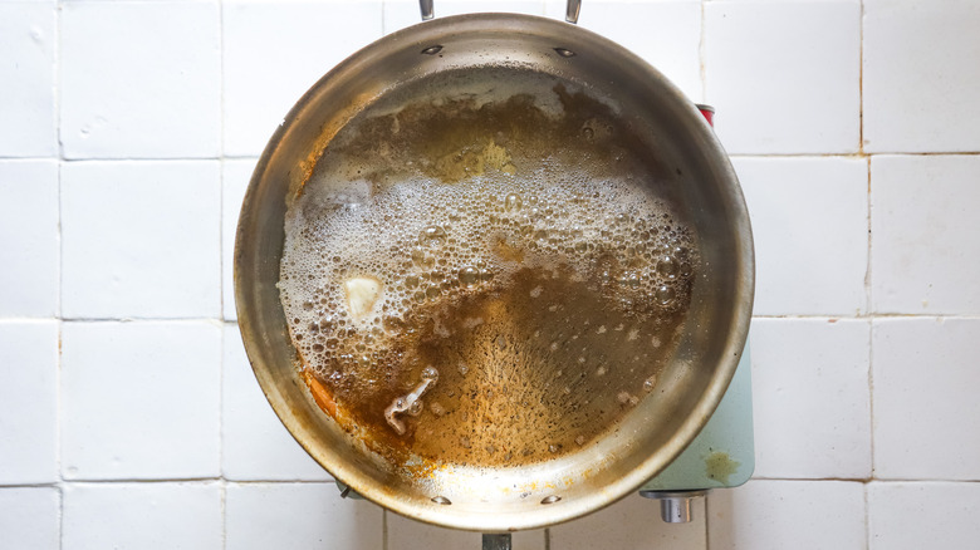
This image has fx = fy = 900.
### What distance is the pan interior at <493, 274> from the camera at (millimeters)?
From the viewpoint of this photo, the pan interior at <493, 274> is 552 mm away.

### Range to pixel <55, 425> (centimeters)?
Measured from the camera, pixel <55, 425> is 64.3 cm away.

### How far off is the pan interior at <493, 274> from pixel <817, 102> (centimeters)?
The vector from pixel <817, 102> to the pan interior at <493, 274> has a length of 27.7 cm.

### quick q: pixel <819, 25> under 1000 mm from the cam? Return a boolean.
true

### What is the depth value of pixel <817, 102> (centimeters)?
Pixel <817, 102> has a depth from the camera of 64.2 cm.

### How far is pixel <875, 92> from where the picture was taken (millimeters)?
Pixel <875, 92> appears at a camera distance of 642 mm.

